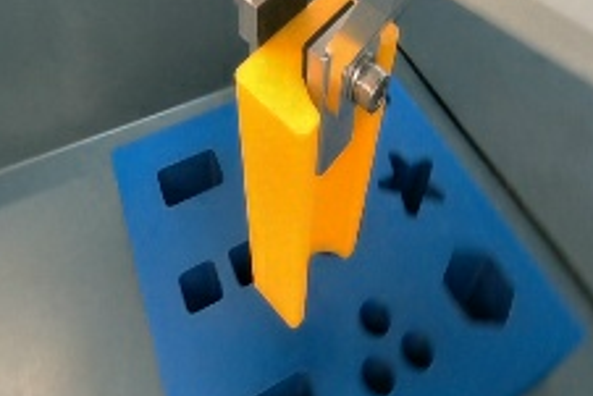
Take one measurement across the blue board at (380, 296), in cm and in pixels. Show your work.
True size ~ 23.3 cm
Endpoints: (155, 350), (530, 261)
Size in pixels = sqrt((530 - 155)**2 + (350 - 261)**2) = 385 px
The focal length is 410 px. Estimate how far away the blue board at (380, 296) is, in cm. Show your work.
Distance from the camera = focal length * true size / size in pixels = 410 * 23.3 / 385 = 24.8 cm
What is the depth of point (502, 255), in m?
0.260
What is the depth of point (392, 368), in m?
0.225
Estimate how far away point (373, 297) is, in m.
0.245
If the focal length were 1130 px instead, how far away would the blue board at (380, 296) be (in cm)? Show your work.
Distance from the camera = focal length * true size / size in pixels = 1130 * 23.3 / 385 = 68.4 cm
